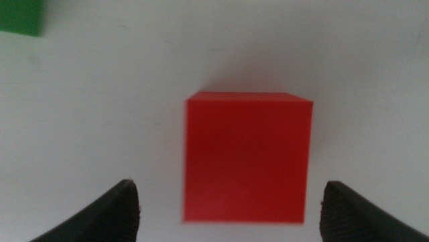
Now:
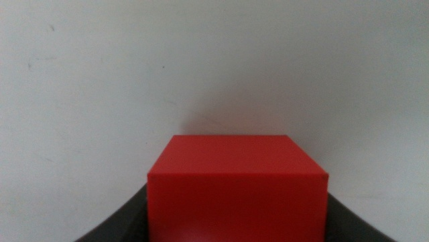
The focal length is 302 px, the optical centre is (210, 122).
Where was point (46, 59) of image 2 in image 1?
out of view
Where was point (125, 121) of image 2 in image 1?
out of view
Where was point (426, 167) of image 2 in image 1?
out of view
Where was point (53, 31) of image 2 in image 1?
out of view
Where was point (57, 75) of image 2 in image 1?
out of view
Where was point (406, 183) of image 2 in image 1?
out of view
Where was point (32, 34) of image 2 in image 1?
out of view
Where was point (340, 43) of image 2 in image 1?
out of view
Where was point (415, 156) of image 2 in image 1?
out of view
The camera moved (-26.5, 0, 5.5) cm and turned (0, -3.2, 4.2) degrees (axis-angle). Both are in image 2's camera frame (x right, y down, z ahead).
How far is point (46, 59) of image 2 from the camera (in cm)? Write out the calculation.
Match in image 1: out of view, so can't triangulate
Estimated depth ≈ 13.3 cm
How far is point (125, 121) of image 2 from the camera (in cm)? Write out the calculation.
Match in image 1: out of view, so can't triangulate
Estimated depth ≈ 13.4 cm
